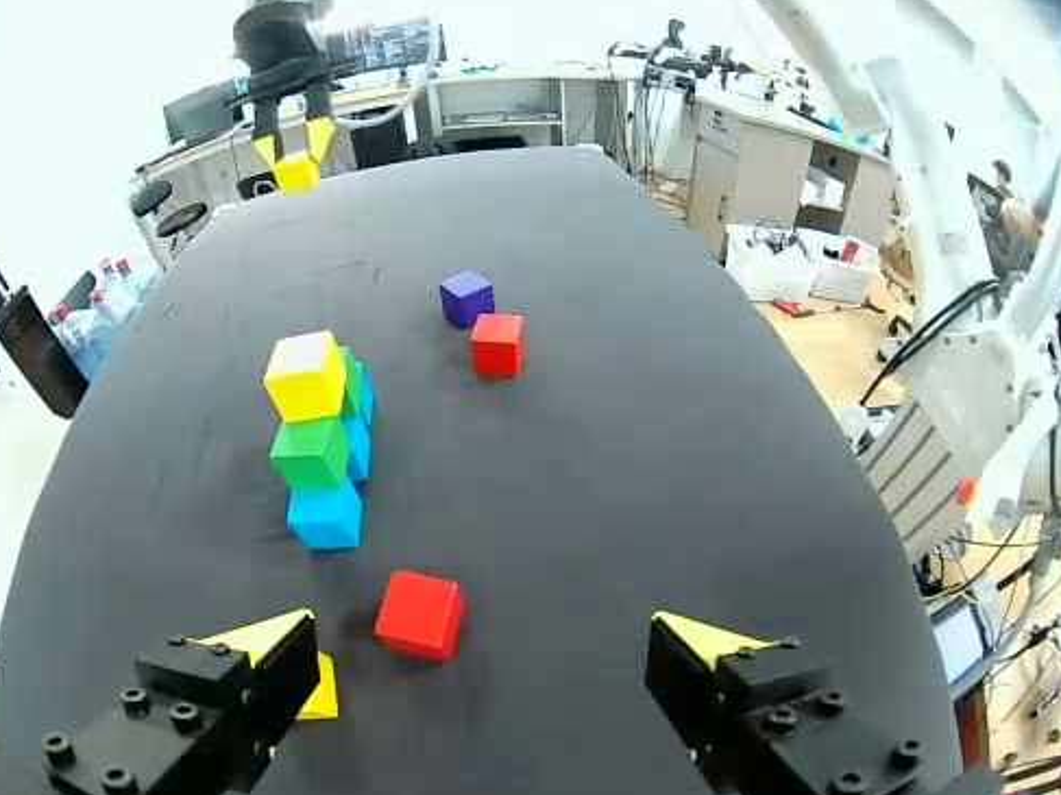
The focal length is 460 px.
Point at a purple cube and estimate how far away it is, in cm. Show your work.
Location: (467, 295)
Endpoints: (443, 310), (492, 286)
Span in pixels = √((492 - 443)² + (310 - 286)²) = 55 px
Actual span ≈ 4.2 cm
Depth = focal length · actual span / span in pixels = 460 · 4.2 / 55 = 35.1 cm
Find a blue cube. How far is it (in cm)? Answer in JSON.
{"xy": [325, 517], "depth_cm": 21.9}
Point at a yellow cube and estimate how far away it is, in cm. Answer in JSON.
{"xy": [308, 375], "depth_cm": 19.8}
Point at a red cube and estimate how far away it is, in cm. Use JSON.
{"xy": [423, 606], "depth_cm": 18.9}
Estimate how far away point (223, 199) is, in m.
2.46
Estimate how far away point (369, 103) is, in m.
1.77
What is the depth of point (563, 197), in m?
0.51
